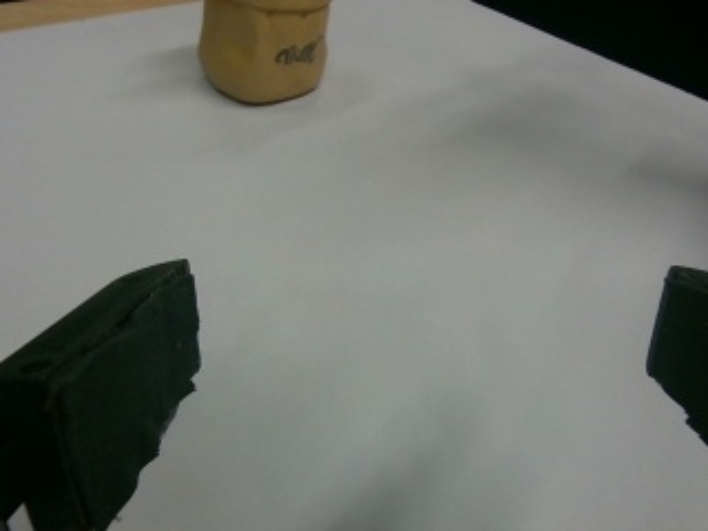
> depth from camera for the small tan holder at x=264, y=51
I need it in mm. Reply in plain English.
The camera is 293 millimetres from the small tan holder at x=264, y=51.
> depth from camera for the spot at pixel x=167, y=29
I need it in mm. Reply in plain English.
The camera is 377 millimetres from the spot at pixel x=167, y=29.
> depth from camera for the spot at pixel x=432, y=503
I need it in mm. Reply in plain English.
The camera is 159 millimetres from the spot at pixel x=432, y=503.
